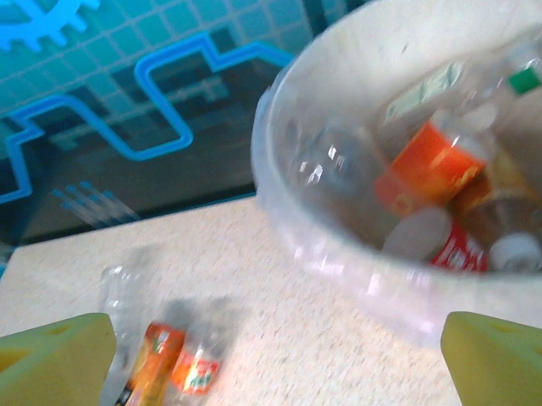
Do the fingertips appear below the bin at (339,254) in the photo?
yes

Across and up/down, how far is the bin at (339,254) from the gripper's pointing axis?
right by 3.6 centimetres / down by 3.4 centimetres

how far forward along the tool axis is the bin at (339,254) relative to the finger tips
8.7 centimetres

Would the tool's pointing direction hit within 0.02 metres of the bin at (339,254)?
no

